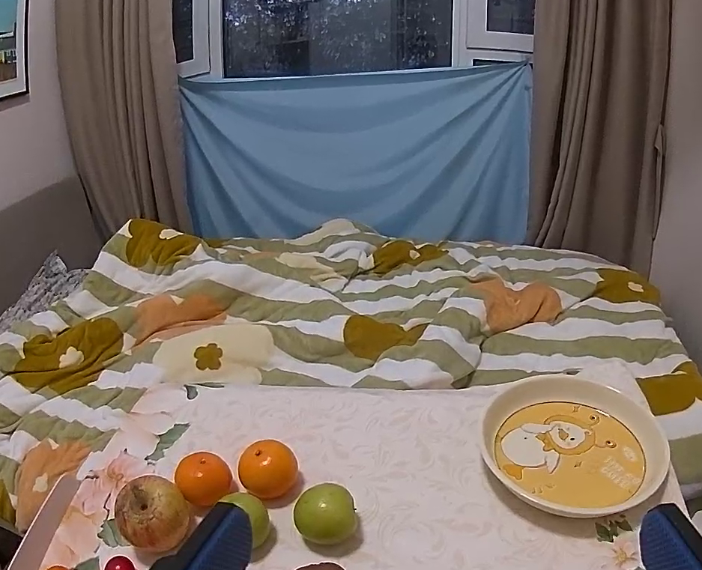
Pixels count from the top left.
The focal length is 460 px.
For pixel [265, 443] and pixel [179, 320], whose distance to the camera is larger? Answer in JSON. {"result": "pixel [179, 320]"}
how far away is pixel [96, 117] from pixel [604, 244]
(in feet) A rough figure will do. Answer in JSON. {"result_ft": 7}
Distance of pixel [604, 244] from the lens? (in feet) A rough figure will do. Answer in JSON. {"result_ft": 5}
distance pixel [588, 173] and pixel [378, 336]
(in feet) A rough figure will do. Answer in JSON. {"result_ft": 3}
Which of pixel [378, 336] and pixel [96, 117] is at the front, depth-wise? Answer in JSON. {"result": "pixel [378, 336]"}
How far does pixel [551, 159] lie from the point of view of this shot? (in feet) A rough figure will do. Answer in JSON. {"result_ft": 5}
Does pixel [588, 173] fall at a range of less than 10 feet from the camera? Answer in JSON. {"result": true}
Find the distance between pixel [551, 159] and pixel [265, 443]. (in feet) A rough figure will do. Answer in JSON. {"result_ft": 4}
